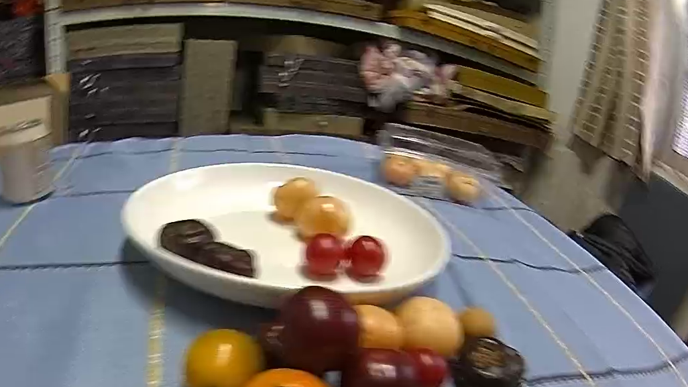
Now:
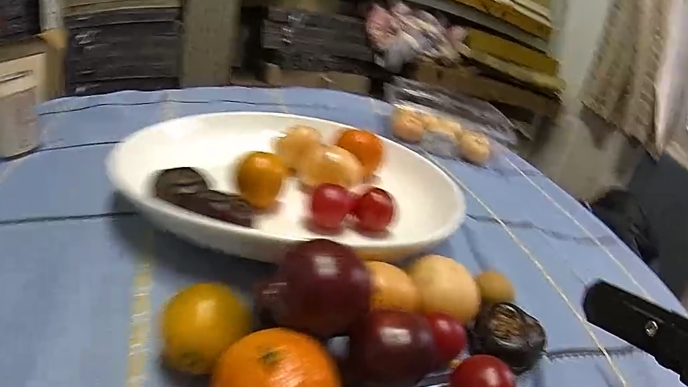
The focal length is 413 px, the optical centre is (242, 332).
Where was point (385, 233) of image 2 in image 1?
[375, 278]
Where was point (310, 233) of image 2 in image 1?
[306, 280]
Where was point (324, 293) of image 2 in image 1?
[319, 334]
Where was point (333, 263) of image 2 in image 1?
[327, 307]
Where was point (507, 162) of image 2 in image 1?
[495, 200]
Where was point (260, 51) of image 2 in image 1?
[257, 95]
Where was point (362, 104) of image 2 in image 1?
[355, 150]
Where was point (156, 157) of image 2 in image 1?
[165, 209]
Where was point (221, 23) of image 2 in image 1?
[219, 67]
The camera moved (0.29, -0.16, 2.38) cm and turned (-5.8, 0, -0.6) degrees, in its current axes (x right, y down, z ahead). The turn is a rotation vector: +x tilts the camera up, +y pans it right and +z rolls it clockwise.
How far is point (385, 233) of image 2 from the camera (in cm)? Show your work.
In image 1: (375, 278)
Lens distortion: too large to triangulate
Depth by eye ≈ 26.0 cm
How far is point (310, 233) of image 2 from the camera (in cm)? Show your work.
In image 1: (306, 280)
Lens distortion: small
Without the rotation = (306, 280) rotated by (5.8, 0, 0.6) degrees = (308, 238)
Shift in y = 238 - 233 = 5 px, too small to triangulate
Depth by eye ≈ 25.0 cm
